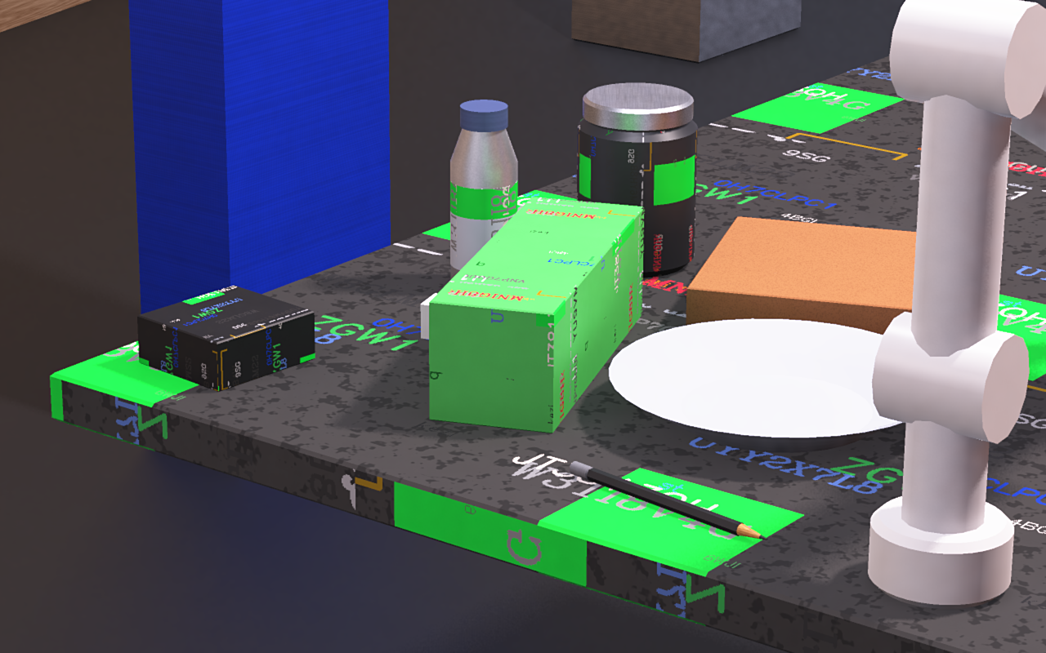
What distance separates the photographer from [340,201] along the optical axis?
3.299 metres

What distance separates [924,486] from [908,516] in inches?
0.82

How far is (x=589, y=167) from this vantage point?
1.873 metres

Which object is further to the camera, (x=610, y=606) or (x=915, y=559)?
(x=610, y=606)

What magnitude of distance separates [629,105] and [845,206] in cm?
24.7

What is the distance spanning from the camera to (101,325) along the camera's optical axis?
371.2 cm

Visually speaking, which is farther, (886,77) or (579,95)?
(579,95)

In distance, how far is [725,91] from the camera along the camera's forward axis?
4.816 m

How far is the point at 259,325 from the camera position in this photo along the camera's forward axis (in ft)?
5.595

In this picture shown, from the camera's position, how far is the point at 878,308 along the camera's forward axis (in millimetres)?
1745

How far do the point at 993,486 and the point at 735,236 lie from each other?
362mm

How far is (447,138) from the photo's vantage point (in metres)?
4.541

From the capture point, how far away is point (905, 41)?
4.411 feet

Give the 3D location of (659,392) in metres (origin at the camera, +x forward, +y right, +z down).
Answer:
(1.665, 0.078, 0.038)

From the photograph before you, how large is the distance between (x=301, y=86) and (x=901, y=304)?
61.04 inches

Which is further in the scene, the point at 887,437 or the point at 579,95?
the point at 579,95

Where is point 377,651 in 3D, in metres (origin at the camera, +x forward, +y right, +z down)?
(2.825, -0.141, 0.316)
